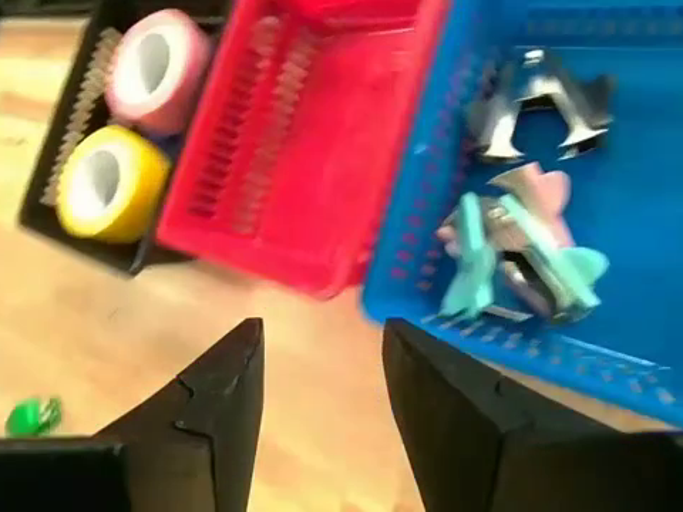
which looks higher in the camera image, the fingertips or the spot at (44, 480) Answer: The fingertips
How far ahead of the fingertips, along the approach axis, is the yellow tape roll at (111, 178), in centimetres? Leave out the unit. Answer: 16.8
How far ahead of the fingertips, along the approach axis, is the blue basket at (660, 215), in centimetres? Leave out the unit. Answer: 7.0
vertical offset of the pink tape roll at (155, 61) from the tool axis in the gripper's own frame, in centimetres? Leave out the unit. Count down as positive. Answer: -6.7
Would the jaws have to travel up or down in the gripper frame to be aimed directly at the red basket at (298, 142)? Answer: up
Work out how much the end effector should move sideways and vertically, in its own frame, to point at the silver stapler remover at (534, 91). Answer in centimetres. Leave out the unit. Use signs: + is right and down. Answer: (9.0, -5.3)
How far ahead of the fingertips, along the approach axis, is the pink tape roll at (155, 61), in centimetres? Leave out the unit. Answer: 18.7
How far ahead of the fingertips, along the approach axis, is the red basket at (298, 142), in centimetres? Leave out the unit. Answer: 16.0
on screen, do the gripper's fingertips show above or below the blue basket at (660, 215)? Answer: Below
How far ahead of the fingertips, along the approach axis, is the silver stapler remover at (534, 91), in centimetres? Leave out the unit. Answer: 10.3
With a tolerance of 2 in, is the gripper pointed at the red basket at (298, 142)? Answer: Yes
